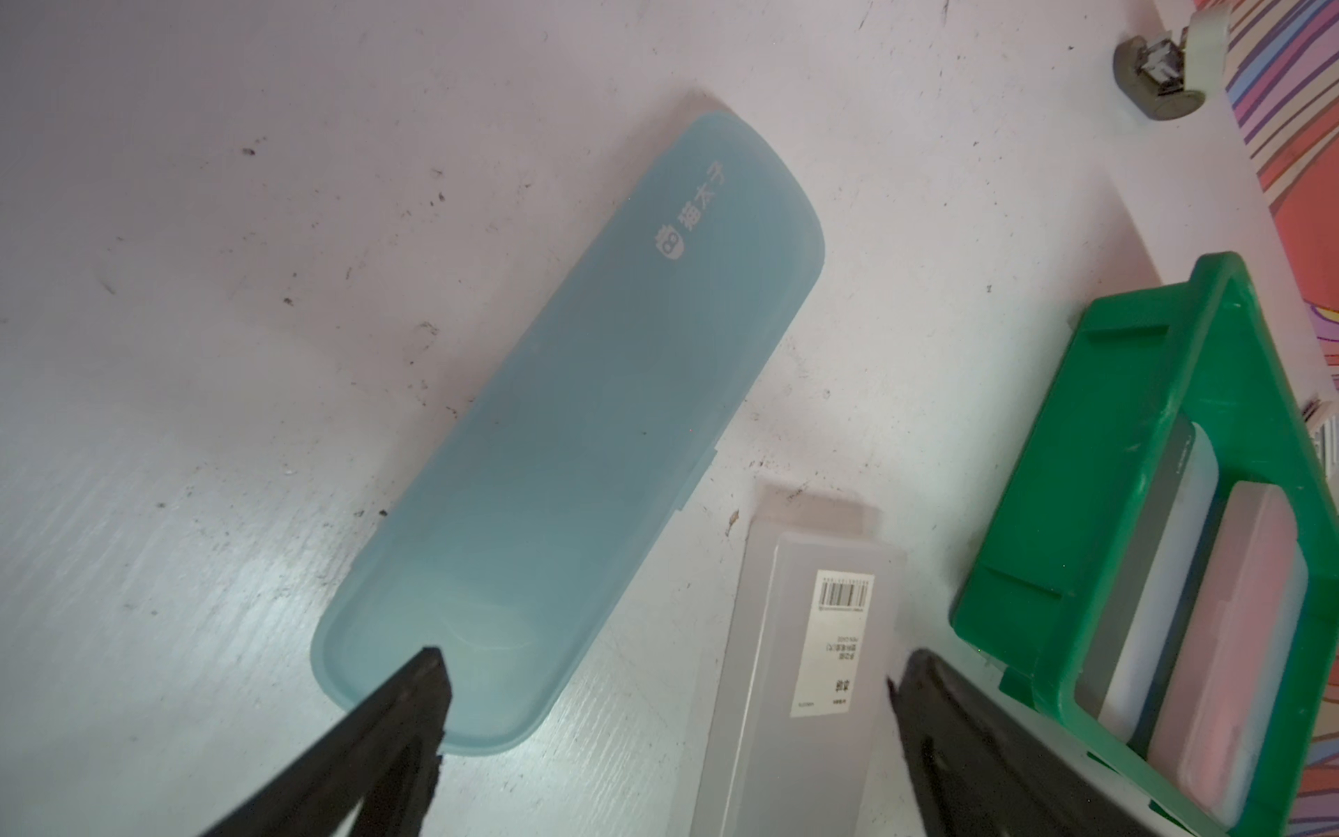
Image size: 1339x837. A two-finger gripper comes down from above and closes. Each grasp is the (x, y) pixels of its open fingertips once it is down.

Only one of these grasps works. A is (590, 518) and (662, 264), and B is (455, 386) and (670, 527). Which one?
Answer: B

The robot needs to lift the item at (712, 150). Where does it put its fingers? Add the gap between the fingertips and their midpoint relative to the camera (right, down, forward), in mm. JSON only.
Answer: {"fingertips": [[518, 306], [715, 456]], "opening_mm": 90, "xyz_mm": [-16, -8, 170]}

